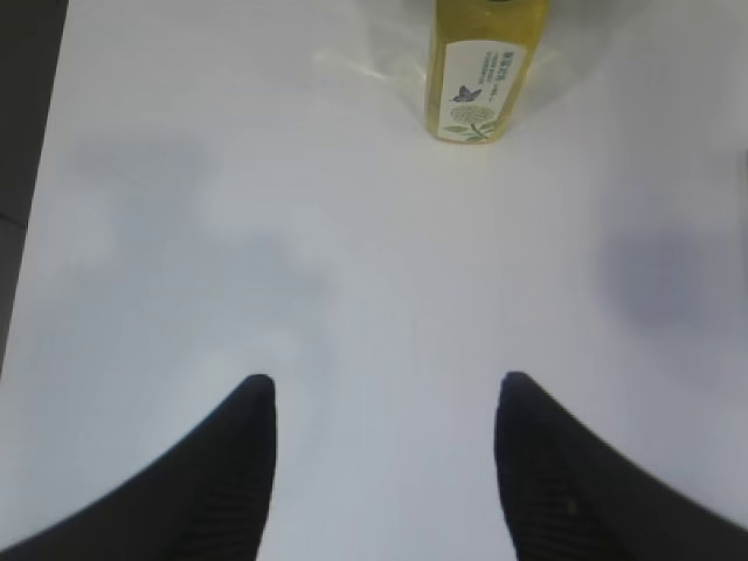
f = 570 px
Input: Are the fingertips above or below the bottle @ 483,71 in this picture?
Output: In the picture, the fingertips are below the bottle @ 483,71.
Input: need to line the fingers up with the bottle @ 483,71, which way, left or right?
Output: Going by the photo, right.
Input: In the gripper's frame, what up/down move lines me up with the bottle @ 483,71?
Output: The gripper should go 5.6 cm up.
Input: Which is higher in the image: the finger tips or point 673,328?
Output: In the image, point 673,328 appears higher than the finger tips.
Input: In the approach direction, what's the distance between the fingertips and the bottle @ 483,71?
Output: Around 25.1 cm forward.
